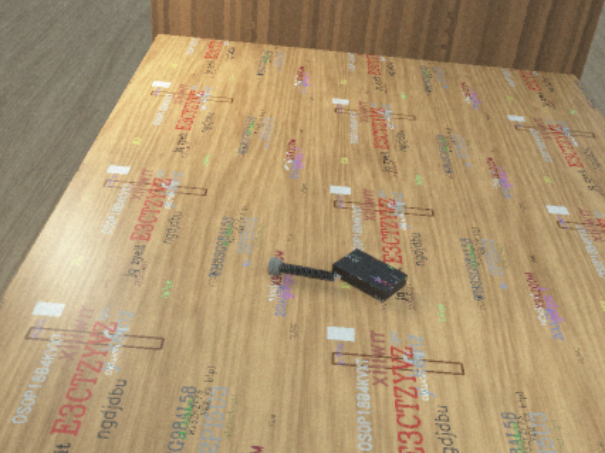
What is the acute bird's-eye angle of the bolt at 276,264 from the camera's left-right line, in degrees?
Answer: 11°
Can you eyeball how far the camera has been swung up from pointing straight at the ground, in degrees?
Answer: 58°
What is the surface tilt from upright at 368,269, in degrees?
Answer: 90°
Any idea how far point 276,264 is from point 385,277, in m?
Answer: 0.11 m
